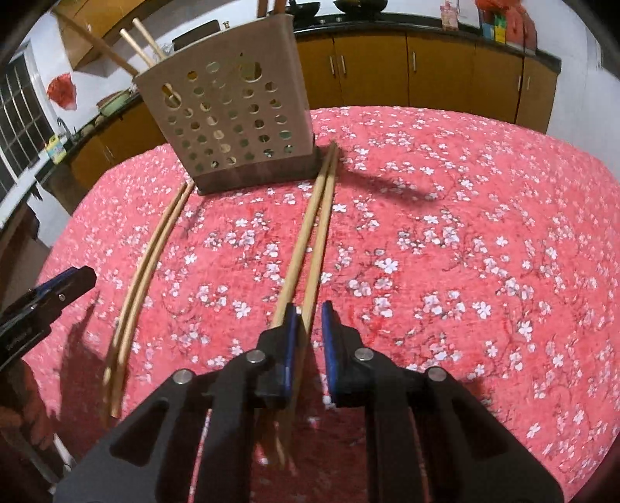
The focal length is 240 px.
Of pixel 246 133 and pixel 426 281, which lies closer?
pixel 426 281

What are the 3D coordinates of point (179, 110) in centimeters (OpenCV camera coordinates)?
(-10.6, -11.7, 14.8)

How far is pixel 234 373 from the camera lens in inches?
2.69

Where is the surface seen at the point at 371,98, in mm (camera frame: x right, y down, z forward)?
(345, -864, 1097)

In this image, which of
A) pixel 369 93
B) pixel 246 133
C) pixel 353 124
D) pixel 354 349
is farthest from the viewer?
pixel 369 93

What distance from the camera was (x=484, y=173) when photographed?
0.18 metres

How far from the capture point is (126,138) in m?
1.22

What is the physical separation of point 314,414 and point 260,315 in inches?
2.59

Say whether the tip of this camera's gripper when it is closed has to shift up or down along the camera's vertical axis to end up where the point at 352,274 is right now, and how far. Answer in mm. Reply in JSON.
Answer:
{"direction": "up", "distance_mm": 23}

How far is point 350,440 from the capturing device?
88 millimetres

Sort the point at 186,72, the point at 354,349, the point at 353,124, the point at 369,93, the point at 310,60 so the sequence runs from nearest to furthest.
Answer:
1. the point at 354,349
2. the point at 186,72
3. the point at 353,124
4. the point at 310,60
5. the point at 369,93

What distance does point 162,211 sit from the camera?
23.0 cm

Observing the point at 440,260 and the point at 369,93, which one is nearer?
the point at 440,260

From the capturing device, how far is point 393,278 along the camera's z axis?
136 millimetres

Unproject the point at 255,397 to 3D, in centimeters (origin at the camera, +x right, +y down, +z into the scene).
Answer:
(-1.7, 4.6, 6.3)

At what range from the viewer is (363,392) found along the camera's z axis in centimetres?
6.6

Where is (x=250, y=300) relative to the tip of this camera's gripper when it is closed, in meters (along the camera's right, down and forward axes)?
(-0.038, -0.006, 0.017)

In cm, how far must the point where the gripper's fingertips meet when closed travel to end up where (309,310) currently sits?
0.5

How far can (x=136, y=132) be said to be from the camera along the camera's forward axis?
4.086 ft

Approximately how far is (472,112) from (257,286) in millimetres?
1619

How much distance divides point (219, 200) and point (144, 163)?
0.28m

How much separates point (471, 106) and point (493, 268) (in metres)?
1.51

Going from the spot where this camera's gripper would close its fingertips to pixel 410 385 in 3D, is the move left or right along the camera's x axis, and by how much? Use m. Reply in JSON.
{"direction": "right", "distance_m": 0.033}

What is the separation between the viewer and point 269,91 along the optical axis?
0.14 meters

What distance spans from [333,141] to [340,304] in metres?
0.19

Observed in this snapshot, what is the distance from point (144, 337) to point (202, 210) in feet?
0.42
